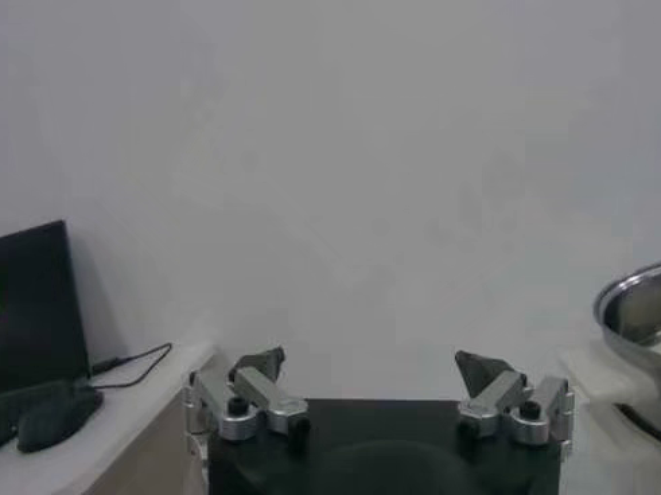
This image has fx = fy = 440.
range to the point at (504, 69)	23.9in
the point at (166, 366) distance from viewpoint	26.8in
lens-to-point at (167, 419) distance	31.1in
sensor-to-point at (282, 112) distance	26.3in
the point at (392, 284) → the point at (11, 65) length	27.4in
